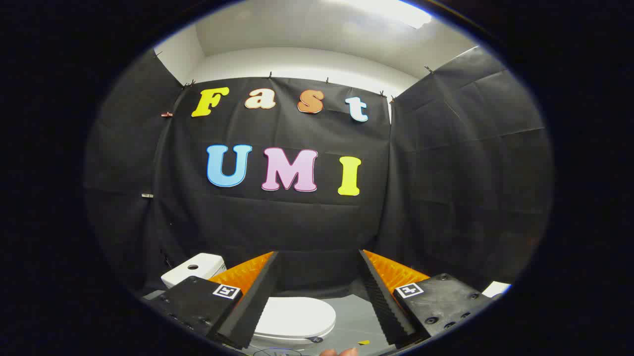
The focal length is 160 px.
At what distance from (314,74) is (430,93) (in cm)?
105.7

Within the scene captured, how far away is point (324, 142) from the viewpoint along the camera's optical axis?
45.64 inches

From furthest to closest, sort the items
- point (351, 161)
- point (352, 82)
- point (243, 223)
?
point (352, 82) > point (351, 161) > point (243, 223)

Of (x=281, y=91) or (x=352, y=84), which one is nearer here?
(x=281, y=91)

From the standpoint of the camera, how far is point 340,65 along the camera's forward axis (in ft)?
4.323

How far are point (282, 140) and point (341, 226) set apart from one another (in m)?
0.815

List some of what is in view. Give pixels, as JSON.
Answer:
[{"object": "white tank", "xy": [194, 270]}, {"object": "small yellow scrap", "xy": [364, 342]}, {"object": "grey floor", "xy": [354, 316]}]

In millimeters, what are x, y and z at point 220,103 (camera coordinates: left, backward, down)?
(800, -943, -744)

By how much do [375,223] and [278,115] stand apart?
1217 mm

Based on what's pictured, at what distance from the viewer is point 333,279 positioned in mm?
1108

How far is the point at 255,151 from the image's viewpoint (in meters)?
1.013

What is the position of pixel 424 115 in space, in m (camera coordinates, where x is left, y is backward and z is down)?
(-0.777, -0.934, -0.595)

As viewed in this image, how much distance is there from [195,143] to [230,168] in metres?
0.389

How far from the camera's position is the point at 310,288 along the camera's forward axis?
1.060 meters

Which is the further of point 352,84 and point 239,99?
point 352,84

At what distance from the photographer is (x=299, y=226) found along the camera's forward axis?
1041 millimetres

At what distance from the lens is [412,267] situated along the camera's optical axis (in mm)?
868

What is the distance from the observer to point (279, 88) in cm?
109.4
